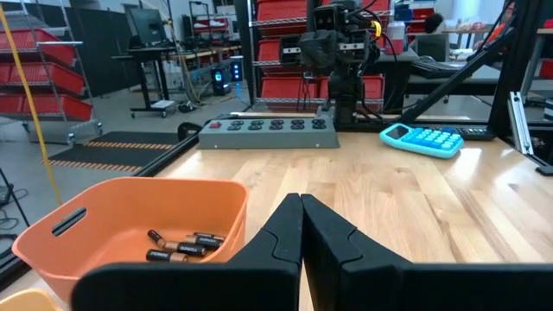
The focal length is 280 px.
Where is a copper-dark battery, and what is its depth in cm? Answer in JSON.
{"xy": [210, 236], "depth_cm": 34.7}
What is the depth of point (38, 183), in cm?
232.3
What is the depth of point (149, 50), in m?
3.741
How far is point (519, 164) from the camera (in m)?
0.510
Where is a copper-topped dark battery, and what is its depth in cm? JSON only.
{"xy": [156, 255], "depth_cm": 32.1}
